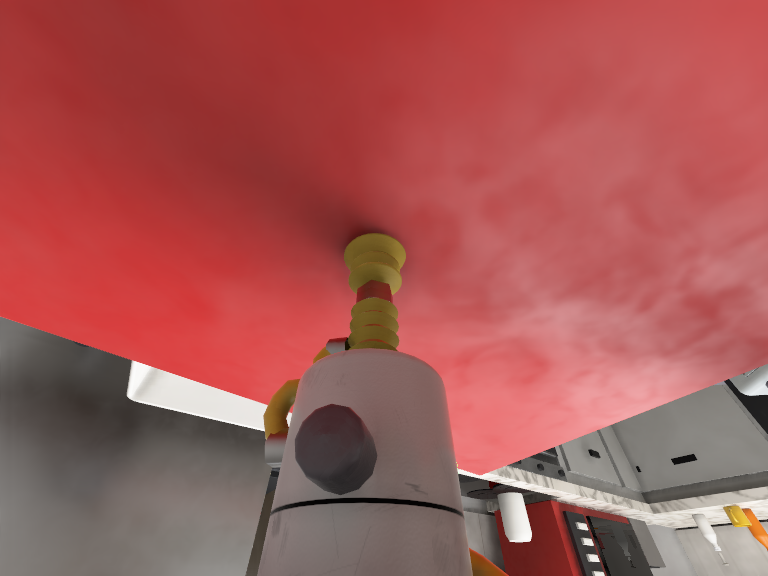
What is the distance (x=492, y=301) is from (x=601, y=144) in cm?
6.8

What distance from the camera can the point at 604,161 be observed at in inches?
3.84

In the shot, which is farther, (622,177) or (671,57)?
(622,177)

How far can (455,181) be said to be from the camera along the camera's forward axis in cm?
10.3

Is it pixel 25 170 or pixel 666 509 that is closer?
pixel 25 170

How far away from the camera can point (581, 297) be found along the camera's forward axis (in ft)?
0.440

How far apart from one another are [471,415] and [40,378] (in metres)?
1.099

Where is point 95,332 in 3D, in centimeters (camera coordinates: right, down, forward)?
(-15.1, 2.3, 16.2)

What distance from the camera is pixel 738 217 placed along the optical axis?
0.108 meters

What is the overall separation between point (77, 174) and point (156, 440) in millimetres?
998

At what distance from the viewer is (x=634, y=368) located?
0.165 m

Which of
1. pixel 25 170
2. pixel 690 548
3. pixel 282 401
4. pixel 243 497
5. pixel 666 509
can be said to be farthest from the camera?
pixel 690 548

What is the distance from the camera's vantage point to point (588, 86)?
8.5 centimetres

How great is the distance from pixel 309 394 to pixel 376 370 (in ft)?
0.053

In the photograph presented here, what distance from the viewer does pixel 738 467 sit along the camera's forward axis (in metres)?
1.943

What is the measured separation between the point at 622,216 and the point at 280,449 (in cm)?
13.2

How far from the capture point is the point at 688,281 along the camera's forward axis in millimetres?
126

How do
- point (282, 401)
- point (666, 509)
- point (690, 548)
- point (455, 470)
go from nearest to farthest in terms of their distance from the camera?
point (455, 470) < point (282, 401) < point (666, 509) < point (690, 548)

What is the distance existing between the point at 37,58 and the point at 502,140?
0.134 meters

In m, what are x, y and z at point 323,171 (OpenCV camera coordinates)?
(-0.020, -0.039, 0.103)

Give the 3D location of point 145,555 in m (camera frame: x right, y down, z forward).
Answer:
(-0.547, 0.613, 0.706)

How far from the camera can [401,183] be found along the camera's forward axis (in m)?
0.104

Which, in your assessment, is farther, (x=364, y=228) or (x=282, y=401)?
(x=364, y=228)
